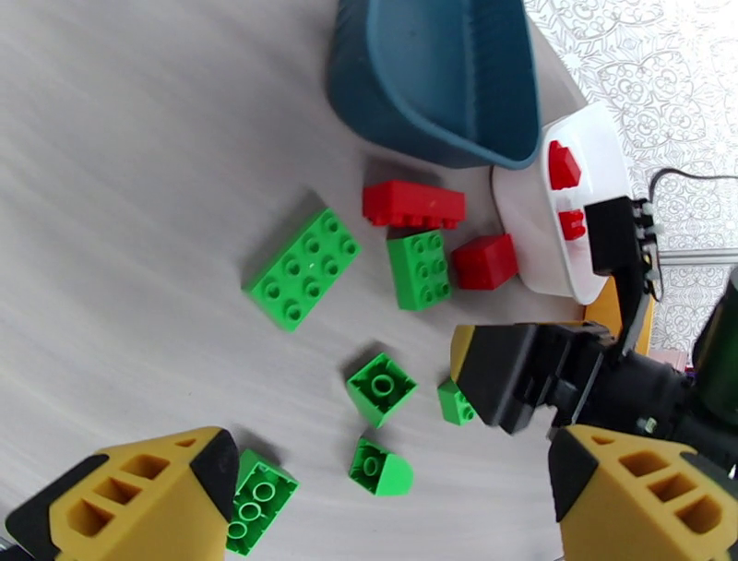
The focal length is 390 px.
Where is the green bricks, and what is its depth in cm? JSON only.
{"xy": [299, 268], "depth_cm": 19.9}
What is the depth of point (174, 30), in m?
0.166
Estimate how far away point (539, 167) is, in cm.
27.0
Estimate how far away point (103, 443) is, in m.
0.144
